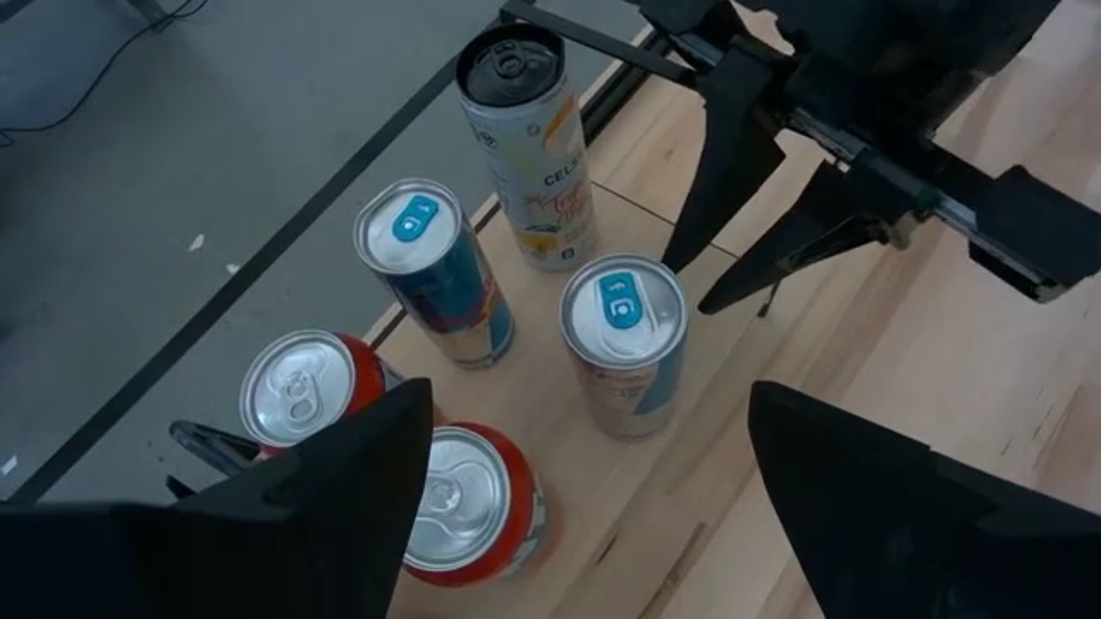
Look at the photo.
Compared with 1 inch, is the blue-topped can seen at (418, 248) narrower?
Answer: no
With the tall silver can seen at (518, 95) as the fixed target, is the red aluminium drink can seen at (479, 535) moved down or up in the image?
Answer: up
To reach the blue-topped can seen at (418, 248) in this image, which way should the red aluminium drink can seen at (479, 535) go vertically?
Answer: up
